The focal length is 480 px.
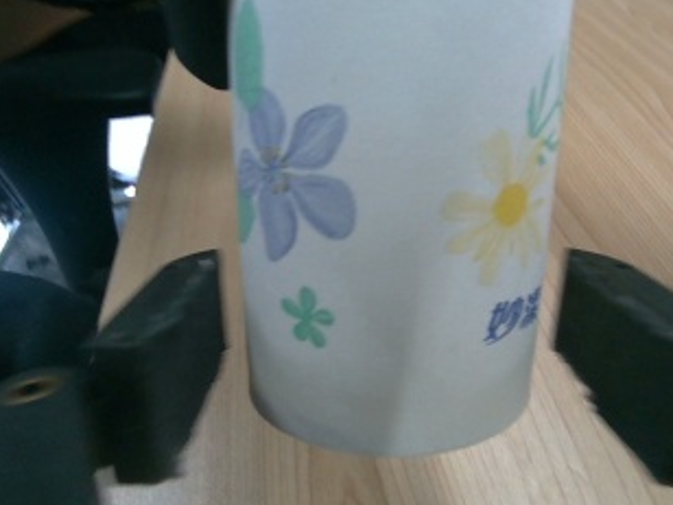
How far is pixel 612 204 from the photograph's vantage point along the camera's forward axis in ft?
0.770

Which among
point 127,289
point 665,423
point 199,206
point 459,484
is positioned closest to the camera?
point 665,423

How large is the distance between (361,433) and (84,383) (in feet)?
0.170

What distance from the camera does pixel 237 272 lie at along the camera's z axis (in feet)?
0.756

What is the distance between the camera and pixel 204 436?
0.174 meters

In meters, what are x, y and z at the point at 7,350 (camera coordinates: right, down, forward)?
(-0.184, 0.055, 0.270)

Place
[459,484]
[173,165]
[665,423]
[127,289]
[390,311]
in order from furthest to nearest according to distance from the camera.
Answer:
[173,165] → [127,289] → [459,484] → [390,311] → [665,423]

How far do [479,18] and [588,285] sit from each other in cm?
4.7

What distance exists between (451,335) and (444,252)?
0.053ft

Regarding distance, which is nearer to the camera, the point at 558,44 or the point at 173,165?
the point at 558,44

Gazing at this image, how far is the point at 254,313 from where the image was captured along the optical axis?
8.4 centimetres

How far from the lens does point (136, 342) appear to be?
0.065 m

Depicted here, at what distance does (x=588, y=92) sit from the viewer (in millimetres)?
308

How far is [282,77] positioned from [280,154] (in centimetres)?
1.3

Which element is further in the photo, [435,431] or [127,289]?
[127,289]

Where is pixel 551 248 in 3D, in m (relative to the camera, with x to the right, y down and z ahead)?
(0.100, -0.002, 0.218)

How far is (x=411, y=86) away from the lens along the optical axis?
0.244 feet

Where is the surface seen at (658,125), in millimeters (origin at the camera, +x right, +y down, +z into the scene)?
(192, -76, 276)

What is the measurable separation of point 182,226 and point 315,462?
147 mm

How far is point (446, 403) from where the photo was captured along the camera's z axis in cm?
9.1

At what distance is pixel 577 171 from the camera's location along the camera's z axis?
0.254m

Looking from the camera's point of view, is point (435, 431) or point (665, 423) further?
point (435, 431)

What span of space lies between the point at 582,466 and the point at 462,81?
0.139 meters
